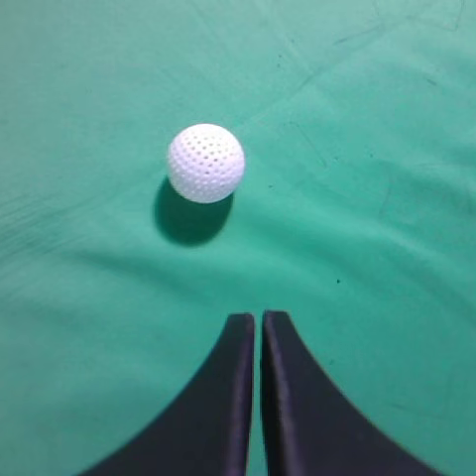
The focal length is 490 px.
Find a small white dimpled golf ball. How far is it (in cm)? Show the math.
Location: (206, 158)
Endpoints: (206, 124), (206, 202)
Size in the image = 202 - 124 = 78 px
True size ≈ 3.9 cm
Distance from the camera = focal length · true size / size in the image = 490 · 3.9 / 78 = 24.5 cm
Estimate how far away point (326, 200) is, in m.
0.280
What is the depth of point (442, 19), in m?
0.307
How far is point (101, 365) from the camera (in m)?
0.256
